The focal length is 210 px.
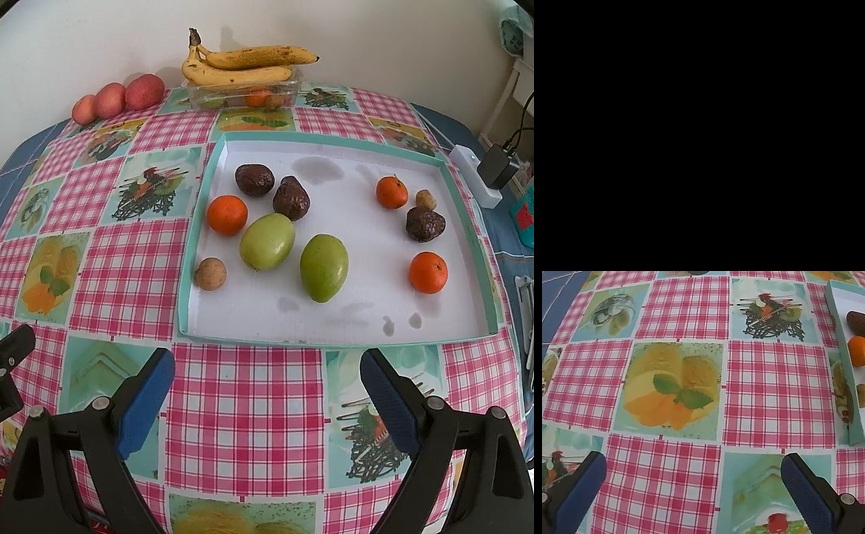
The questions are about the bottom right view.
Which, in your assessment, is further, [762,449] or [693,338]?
[693,338]

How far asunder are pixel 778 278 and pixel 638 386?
26.1 cm

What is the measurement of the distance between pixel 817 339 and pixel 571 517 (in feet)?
0.951

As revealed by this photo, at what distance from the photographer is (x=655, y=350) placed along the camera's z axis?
24.8 cm

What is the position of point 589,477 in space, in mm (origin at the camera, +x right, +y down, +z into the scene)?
(-51, 35, 80)

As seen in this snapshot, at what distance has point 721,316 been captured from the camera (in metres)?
0.258

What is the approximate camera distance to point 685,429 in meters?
0.210

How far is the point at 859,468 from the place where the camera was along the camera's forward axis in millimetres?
175

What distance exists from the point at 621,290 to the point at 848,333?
1.175 ft

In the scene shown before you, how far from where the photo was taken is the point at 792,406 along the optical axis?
208mm

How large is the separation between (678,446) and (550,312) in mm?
383

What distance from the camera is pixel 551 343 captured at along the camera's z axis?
0.280 meters

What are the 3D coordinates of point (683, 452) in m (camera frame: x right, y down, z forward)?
(-0.020, 0.049, 0.202)

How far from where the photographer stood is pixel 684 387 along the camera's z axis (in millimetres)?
227

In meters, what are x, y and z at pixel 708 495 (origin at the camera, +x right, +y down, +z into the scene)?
(0.005, 0.087, 0.183)

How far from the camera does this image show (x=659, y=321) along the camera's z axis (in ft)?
0.874

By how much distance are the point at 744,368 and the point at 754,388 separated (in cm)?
2.6

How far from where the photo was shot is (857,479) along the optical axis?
0.557 feet

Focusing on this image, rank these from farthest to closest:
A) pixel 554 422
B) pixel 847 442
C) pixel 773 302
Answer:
pixel 773 302
pixel 554 422
pixel 847 442

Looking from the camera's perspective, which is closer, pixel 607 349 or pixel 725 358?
pixel 725 358

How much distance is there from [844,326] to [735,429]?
0.210 m

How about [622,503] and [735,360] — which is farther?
[735,360]

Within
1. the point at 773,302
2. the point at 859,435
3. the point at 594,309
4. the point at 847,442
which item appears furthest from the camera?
the point at 594,309
